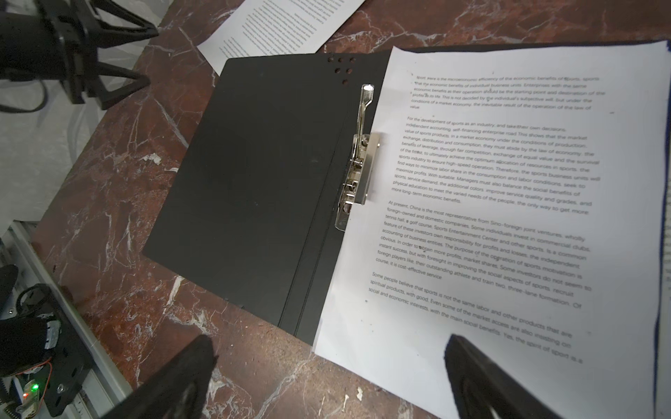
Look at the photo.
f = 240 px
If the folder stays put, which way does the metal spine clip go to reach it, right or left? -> left
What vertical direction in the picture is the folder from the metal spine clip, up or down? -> down
